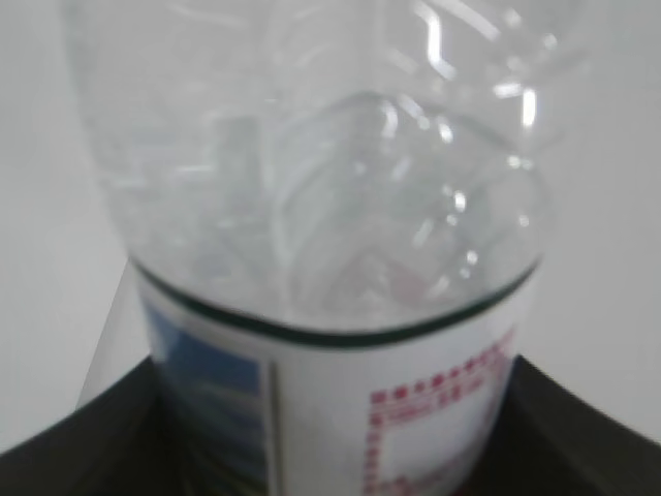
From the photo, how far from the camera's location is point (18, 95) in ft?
1.22

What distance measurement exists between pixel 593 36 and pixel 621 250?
0.16 m

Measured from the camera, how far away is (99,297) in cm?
47.9

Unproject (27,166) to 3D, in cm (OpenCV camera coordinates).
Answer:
(-23.0, -4.7, 38.5)

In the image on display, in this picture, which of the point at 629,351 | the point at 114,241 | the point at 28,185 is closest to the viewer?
the point at 629,351

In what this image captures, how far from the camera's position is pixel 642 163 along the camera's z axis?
32.5 centimetres

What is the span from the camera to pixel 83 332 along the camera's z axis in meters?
0.46

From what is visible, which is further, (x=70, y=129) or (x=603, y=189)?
(x=70, y=129)

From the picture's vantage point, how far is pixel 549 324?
31.2 cm

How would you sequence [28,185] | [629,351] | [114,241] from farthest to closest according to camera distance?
1. [114,241]
2. [28,185]
3. [629,351]

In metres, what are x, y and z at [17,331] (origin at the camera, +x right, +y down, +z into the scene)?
(-0.237, 0.076, 0.383)

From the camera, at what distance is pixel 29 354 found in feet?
1.30

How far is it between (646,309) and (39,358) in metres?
0.43

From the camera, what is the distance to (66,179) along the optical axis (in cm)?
42.7

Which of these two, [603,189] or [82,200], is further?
[82,200]

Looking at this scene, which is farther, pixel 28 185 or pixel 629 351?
pixel 28 185

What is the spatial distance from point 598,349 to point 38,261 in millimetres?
403

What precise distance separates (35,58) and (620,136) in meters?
0.42

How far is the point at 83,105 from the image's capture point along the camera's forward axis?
43.9 centimetres

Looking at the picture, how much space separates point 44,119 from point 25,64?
0.04 metres

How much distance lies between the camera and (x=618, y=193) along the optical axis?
1.061 feet

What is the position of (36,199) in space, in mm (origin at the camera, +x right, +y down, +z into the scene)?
(-229, -23, 396)

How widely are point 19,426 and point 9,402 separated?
0.02 meters
